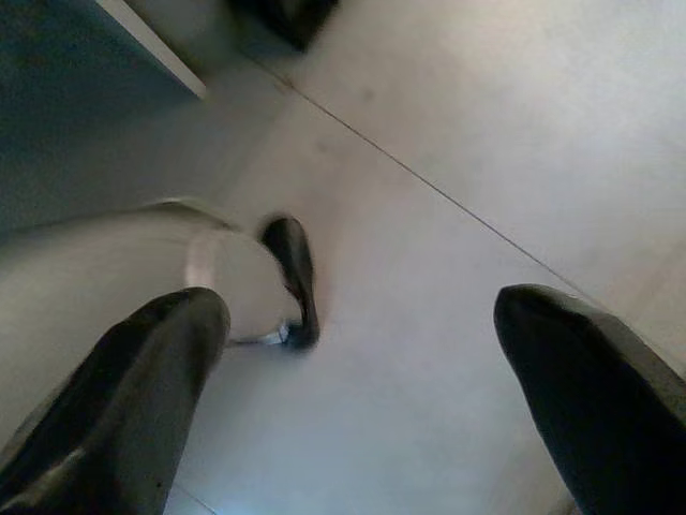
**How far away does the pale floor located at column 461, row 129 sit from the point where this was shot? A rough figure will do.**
617 mm

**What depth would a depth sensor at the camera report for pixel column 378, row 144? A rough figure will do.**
620 mm

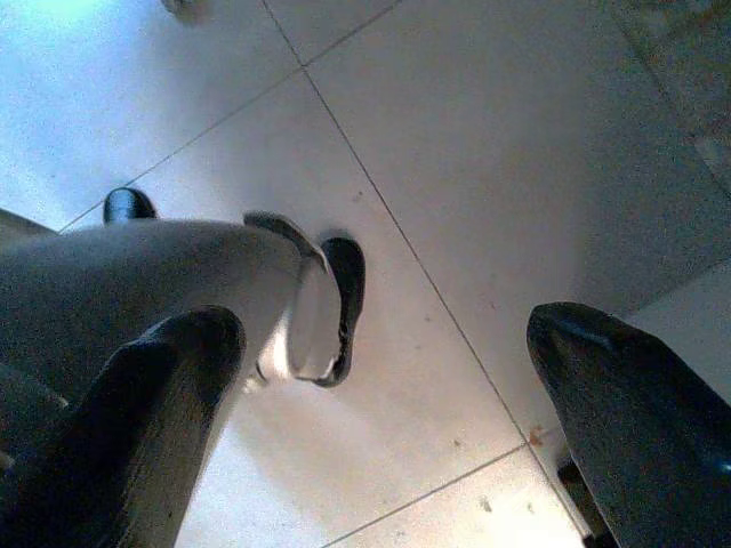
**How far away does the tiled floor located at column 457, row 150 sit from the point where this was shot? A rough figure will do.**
580 mm

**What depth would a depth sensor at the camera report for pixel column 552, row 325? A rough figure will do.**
90 mm

